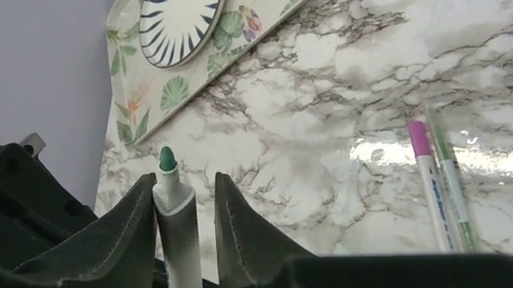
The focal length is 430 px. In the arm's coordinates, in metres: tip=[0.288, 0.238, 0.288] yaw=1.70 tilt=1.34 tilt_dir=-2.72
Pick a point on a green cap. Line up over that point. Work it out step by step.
Green cap: at (168, 164)
Going straight down, the gripper lands at: (480, 227)
Offset right in the picture ≈ 0.014 m, after correcting for the viewing angle (in raw pixels, the point is left of the landing spot)
Offset up in the picture ≈ 0.002 m
Picture right, in the arm's axes = (cos(yaw), sin(yaw)) = (cos(1.70), sin(1.70)) = (-0.129, 0.992)
Picture up, in the arm's axes = (-sin(yaw), cos(yaw)) = (-0.992, -0.129)
Move = offset right × picture right + offset up × picture up = 0.014 × (-0.129, 0.992) + 0.002 × (-0.992, -0.129) = (-0.004, 0.014) m
Target = tip + move = (0.288, 0.238) + (-0.004, 0.014) = (0.284, 0.252) m
Length of the move = √((-0.004)² + 0.014²) = 0.015 m
Lined up before moving (within 0.02 m)? 0.015 < 0.02, so yes
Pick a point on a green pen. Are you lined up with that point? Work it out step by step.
Green pen: at (446, 164)
Going straight down, the gripper lands at: (480, 227)
Offset right in the picture ≈ -0.012 m
Offset up in the picture ≈ 0.050 m
Picture right, in the arm's axes = (cos(yaw), sin(yaw)) = (cos(1.70), sin(1.70)) = (-0.129, 0.992)
Picture up, in the arm's axes = (-sin(yaw), cos(yaw)) = (-0.992, -0.129)
Move = offset right × picture right + offset up × picture up = -0.012 × (-0.129, 0.992) + 0.050 × (-0.992, -0.129) = (-0.048, -0.018) m
Target = tip + move = (0.288, 0.238) + (-0.048, -0.018) = (0.240, 0.220) m
Length of the move = √((-0.048)² + (-0.018)²) = 0.051 m
Lined up (within 0.02 m)? 0.051 ≥ 0.02, so no
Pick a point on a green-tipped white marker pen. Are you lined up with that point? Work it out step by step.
Green-tipped white marker pen: at (175, 198)
Going straight down, the gripper lands at: (480, 227)
Offset right in the picture ≈ 0.011 m, after correcting for the viewing angle (in raw pixels, the point is left of the landing spot)
Offset up in the picture ≈ -0.007 m, after correcting for the viewing angle (in raw pixels, the point is above the landing spot)
Picture right, in the arm's axes = (cos(yaw), sin(yaw)) = (cos(1.70), sin(1.70)) = (-0.129, 0.992)
Picture up, in the arm's axes = (-sin(yaw), cos(yaw)) = (-0.992, -0.129)
Move = offset right × picture right + offset up × picture up = 0.011 × (-0.129, 0.992) + (-0.007) × (-0.992, -0.129) = (0.006, 0.012) m
Target = tip + move = (0.288, 0.238) + (0.006, 0.012) = (0.294, 0.250) m
Length of the move = √(0.006² + 0.012²) = 0.013 m
Lined up (within 0.02 m)? 0.013 < 0.02, so yes
